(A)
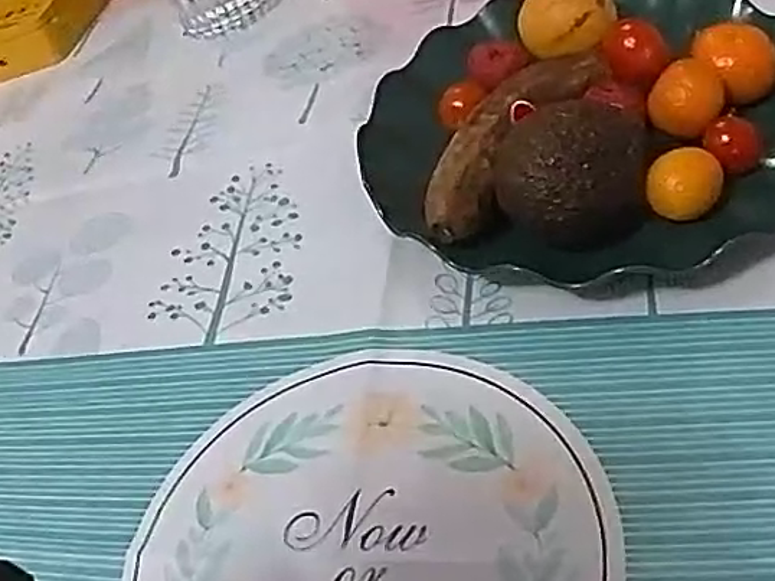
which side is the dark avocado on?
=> right
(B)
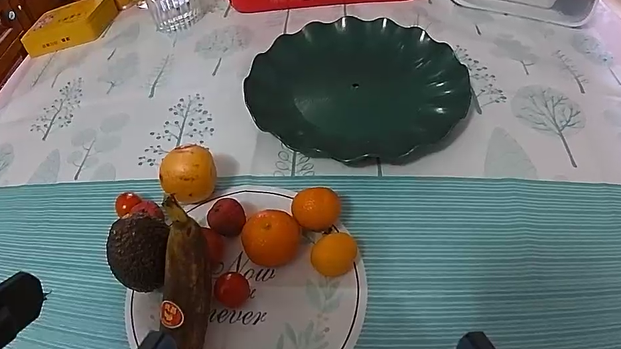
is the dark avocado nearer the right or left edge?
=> left
